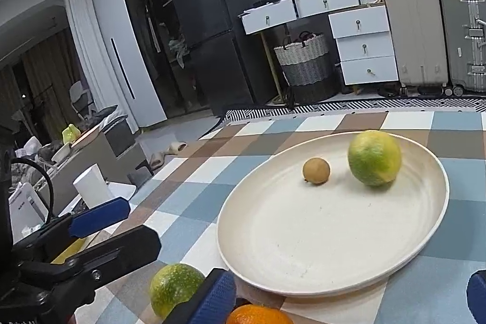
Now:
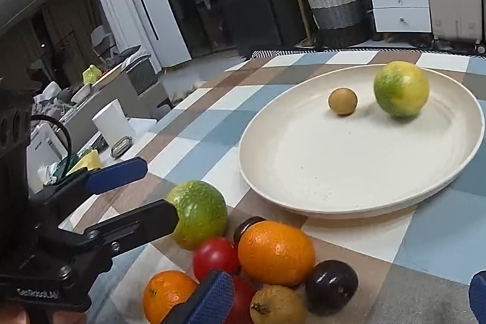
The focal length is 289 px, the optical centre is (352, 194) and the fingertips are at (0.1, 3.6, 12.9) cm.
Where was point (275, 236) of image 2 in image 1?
[258, 317]
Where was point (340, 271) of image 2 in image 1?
out of view
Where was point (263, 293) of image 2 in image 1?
out of view
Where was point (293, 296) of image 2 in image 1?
out of view
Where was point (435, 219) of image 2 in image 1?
[407, 288]
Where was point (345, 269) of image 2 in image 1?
out of view
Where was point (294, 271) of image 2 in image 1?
out of view
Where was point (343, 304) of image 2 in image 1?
out of view
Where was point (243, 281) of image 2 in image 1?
out of view
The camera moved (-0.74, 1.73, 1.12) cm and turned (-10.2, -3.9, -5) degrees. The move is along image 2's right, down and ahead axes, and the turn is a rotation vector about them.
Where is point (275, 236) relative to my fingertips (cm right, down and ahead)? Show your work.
Same point in image 1: (258, 317)
Lens distortion: too large to triangulate
Estimated depth ≈ 15.1 cm
Right of the camera = (x − centre x) × depth / focal length = (275 − 352) × 15.1 / 289 = -4.0 cm
Down from the camera = (y − centre y) × depth / focal length = (236 − 194) × 15.1 / 289 = 2.2 cm
From the fingertips = (right, down, depth) − fingertips = (-4.0, 2.2, 15.1) − (0.1, 3.6, 12.9) = (-4.1, -1.4, 2.2) cm
Would the fingertips close on that exact spot? no
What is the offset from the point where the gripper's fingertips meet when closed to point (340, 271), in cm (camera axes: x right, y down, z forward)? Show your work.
Same point in image 1: out of view, so can't triangulate
Estimated depth ≈ 14.7 cm
Right of the camera = (x − centre x) × depth / focal length = (340 − 352) × 14.7 / 289 = -0.6 cm
Down from the camera = (y − centre y) × depth / focal length = (271 − 194) × 14.7 / 289 = 3.9 cm
From the fingertips = (right, down, depth) − fingertips = (-0.6, 3.9, 14.7) − (0.1, 3.6, 12.9) = (-0.7, 0.3, 1.8) cm
Would the fingertips close on that exact spot? no
